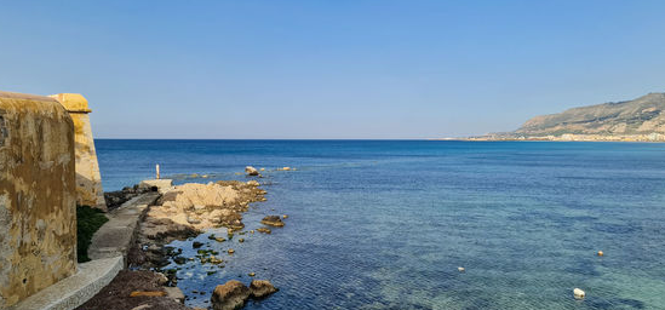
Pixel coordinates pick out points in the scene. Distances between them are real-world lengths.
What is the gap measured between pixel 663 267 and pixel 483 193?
2784 centimetres

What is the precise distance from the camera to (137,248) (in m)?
22.6

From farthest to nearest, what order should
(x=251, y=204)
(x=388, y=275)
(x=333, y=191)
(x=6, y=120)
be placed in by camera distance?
(x=333, y=191) → (x=251, y=204) → (x=388, y=275) → (x=6, y=120)

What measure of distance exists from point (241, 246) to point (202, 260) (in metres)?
3.48

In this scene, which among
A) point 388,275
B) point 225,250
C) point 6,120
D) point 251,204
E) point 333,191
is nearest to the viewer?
point 6,120

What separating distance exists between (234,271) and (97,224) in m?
9.50

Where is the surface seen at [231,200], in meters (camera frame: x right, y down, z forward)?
(-9.70, 4.40, 40.22)

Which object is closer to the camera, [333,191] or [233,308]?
[233,308]

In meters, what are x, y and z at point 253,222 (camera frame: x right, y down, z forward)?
(-6.17, 5.28, 32.61)

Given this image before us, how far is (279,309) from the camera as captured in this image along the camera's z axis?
16379 mm

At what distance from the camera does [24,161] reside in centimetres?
1286

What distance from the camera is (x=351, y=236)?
1107 inches

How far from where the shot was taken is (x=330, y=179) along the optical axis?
6575cm

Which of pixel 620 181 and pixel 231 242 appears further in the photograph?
pixel 620 181

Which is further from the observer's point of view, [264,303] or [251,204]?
[251,204]

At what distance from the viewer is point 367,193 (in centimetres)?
5032

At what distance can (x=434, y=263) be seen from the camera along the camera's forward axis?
2233 centimetres

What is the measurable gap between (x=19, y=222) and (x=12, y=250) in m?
0.82

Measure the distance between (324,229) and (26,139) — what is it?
20.3 meters

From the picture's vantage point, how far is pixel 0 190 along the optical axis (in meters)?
11.8

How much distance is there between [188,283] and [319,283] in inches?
234

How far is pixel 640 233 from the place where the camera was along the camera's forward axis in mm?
28729

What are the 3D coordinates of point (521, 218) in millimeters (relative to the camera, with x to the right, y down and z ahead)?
(15620, 5262, 34135)
